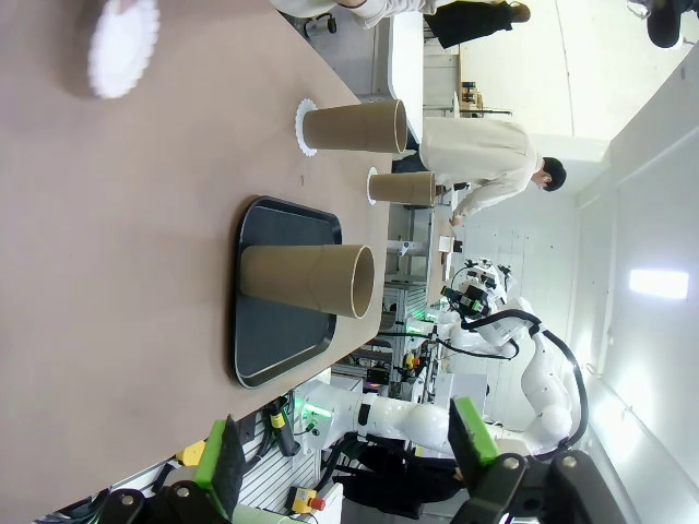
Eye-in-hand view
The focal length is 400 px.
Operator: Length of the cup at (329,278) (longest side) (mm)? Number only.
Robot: 169
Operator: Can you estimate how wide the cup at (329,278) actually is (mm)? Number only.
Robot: 71
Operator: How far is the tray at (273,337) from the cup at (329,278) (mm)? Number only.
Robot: 208
